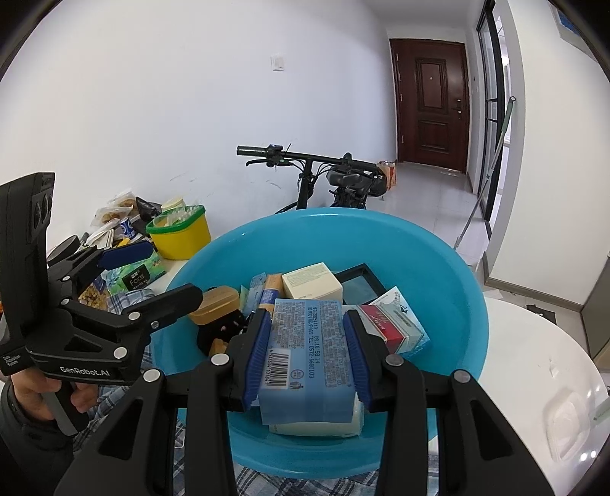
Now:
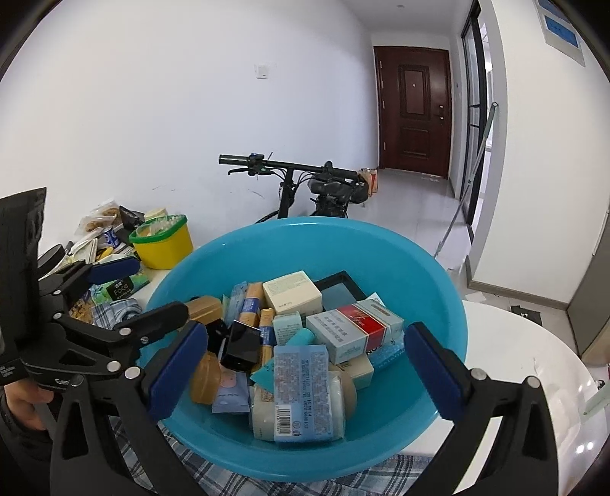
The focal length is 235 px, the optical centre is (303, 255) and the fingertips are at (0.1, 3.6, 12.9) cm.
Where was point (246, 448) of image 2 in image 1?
[259, 442]
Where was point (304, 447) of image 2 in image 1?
[318, 443]
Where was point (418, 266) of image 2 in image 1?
[440, 259]
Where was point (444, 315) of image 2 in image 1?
[465, 310]
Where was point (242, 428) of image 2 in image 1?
[256, 422]
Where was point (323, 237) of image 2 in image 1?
[344, 228]
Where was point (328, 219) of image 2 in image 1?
[349, 210]
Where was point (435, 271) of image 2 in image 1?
[457, 266]
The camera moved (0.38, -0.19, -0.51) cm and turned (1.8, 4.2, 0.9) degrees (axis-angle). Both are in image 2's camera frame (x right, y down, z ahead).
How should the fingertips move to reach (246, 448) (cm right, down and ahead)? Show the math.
Match in image 1: (259, 442)
Lens distortion: too large to triangulate
Depth by eye ≈ 10.8 cm
Right of the camera ≈ -3.6 cm
Down from the camera ≈ 12.2 cm
From the fingertips = (right, down, depth) - fingertips = (-3.6, 12.2, 10.8) - (0.1, 3.6, 12.9) = (-3.7, 8.6, -2.1) cm
Between the fingers? no
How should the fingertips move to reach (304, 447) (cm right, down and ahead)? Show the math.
Match in image 1: (318, 443)
Lens distortion: too large to triangulate
Depth by eye ≈ 12.5 cm
Right of the camera ≈ 0.1 cm
Down from the camera ≈ 13.6 cm
From the fingertips = (right, down, depth) - fingertips = (0.1, 13.6, 12.5) - (0.1, 3.6, 12.9) = (0.0, 10.0, -0.4) cm
Between the fingers? no
